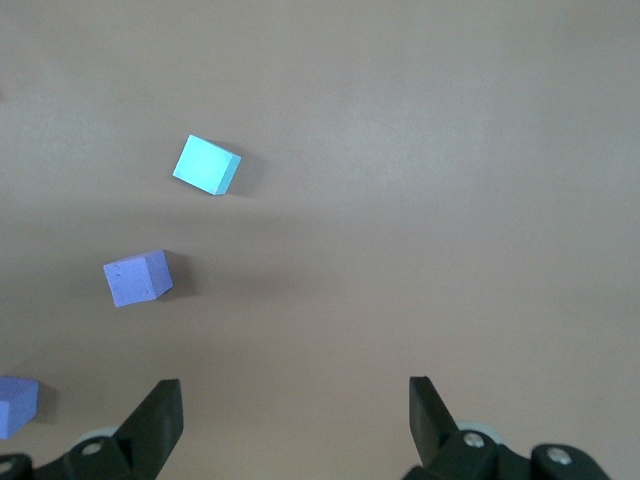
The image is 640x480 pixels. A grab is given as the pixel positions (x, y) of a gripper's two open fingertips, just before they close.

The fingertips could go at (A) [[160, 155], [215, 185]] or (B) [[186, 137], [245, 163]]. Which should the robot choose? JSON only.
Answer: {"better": "B", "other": "finger_hits_object"}

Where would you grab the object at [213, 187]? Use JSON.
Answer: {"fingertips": [[194, 189], [233, 143]]}

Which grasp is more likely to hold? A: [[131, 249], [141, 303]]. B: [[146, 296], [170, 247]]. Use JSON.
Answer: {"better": "A", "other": "finger_hits_object"}

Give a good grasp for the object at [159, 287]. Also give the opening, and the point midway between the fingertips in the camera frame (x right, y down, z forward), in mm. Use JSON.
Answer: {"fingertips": [[131, 247], [153, 302]], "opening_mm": 85, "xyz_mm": [-256, 48, 550]}

